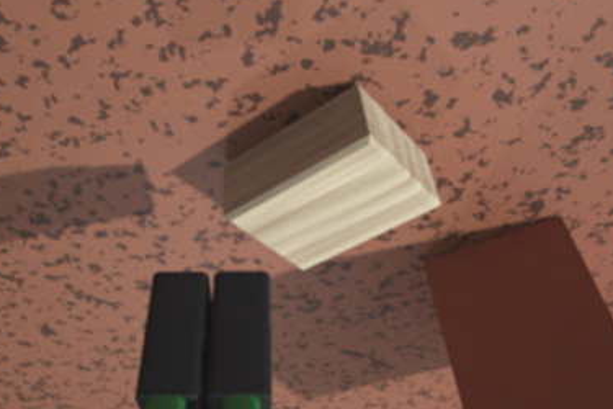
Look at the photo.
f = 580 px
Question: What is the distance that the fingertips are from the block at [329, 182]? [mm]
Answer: Something like 33 mm.

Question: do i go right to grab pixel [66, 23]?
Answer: No.

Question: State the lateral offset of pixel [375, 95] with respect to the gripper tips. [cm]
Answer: It comes to 3.5 cm right.

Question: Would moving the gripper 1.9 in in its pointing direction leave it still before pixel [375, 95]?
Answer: No.

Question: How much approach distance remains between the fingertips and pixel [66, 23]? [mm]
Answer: Approximately 33 mm.

